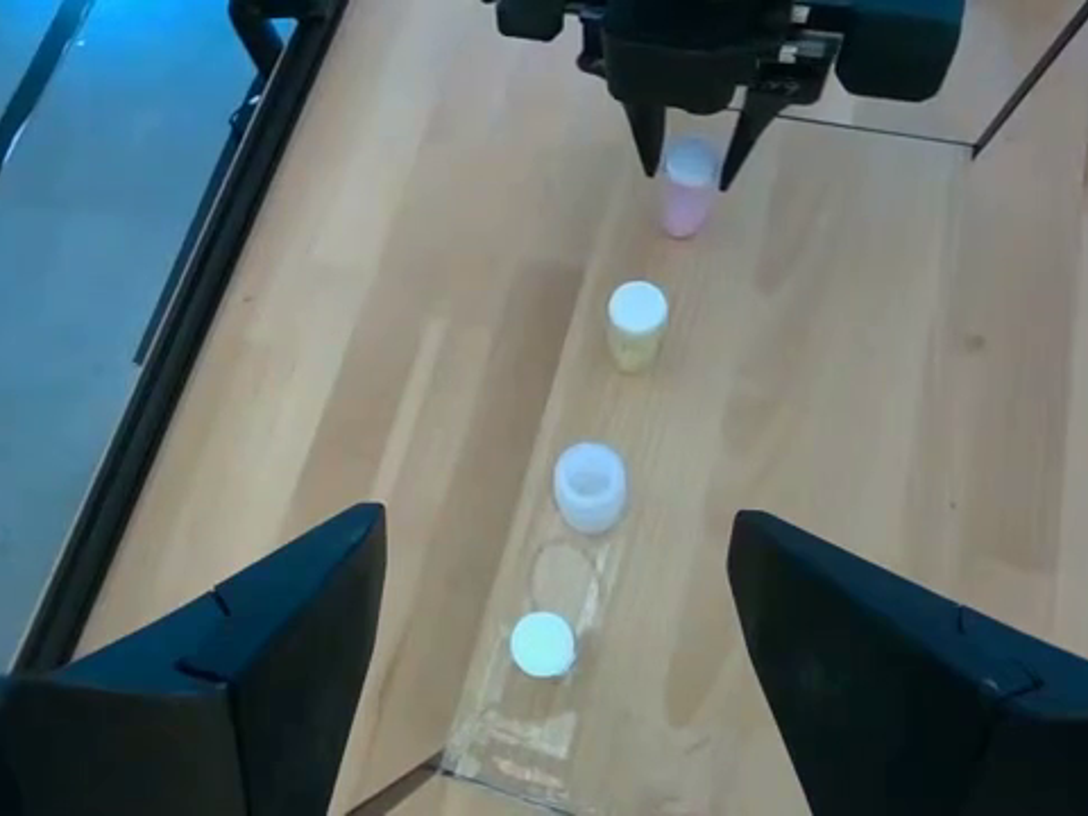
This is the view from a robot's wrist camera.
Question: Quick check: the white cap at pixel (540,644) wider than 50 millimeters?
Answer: no

